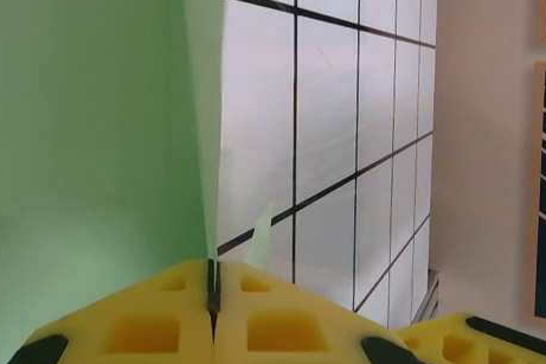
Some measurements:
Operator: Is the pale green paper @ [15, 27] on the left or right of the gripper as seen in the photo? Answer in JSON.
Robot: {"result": "left"}
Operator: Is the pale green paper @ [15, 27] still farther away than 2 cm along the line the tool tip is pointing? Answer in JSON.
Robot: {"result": true}
